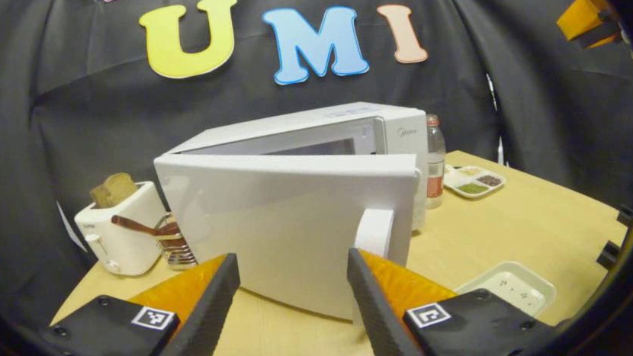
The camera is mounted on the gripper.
[request] Is point x=416, y=58 less than 66 in away from where the picture was taken? Write 1 for yes and 0 for no.
[reply] 1
[request] Is the distance from the camera to point x=454, y=156 greater than the distance to point x=401, y=289? Write 1 for yes and 0 for no.
[reply] 1
[request] What distance is point x=188, y=288 from the camera at?
[reply] 3.8 in
[request] What is the distance between the camera and point x=200, y=294?
[reply] 3.7 in
[request] From the camera's point of view, is point x=195, y=34 more than 52 in away? Write 1 for yes and 0 for no.
[reply] 0
[request] In this picture, how far from the camera is point x=187, y=107?
[reply] 25.2 in
[request] how far apart point x=454, y=156 and point x=416, y=58
[reply] 18.3 in
